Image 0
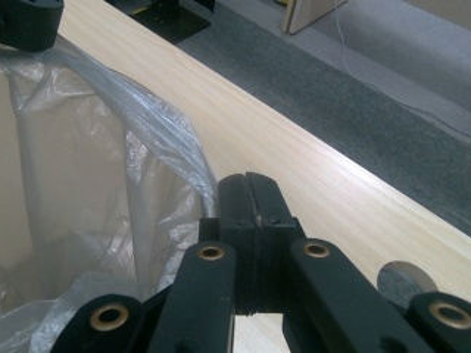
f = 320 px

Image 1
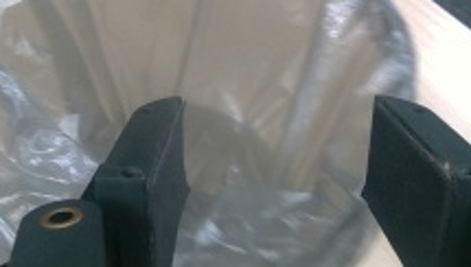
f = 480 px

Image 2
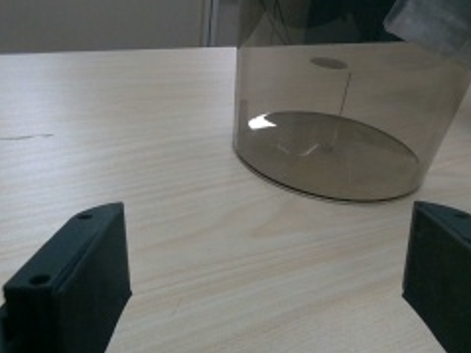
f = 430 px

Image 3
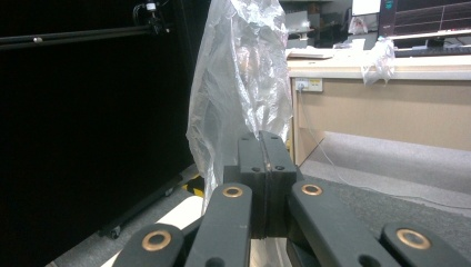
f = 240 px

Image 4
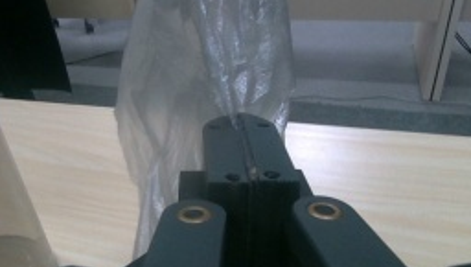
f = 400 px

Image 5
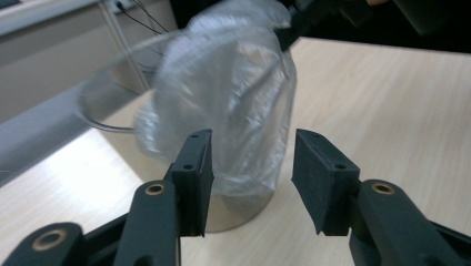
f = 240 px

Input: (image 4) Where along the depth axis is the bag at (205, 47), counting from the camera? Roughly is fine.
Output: 135 mm
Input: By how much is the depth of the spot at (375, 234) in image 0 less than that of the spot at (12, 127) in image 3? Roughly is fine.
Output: 648 mm
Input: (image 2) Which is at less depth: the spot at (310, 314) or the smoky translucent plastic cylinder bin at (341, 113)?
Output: the spot at (310, 314)
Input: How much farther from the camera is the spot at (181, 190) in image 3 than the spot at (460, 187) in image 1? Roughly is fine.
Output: 1694 mm
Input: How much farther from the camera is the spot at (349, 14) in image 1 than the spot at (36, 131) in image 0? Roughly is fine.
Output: 26 mm
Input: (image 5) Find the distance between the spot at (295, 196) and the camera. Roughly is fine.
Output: 270 mm
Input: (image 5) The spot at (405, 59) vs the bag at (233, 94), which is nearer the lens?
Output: the bag at (233, 94)
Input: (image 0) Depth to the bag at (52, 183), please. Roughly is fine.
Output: 157 mm
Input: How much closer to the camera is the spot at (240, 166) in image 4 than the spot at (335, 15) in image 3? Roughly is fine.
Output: 4123 mm
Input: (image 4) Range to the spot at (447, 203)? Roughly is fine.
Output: 358 mm
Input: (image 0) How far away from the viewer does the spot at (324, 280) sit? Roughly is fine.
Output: 62 mm
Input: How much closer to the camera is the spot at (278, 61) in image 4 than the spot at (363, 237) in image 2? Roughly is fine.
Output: 95 mm
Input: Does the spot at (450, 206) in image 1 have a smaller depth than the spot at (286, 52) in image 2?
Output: yes
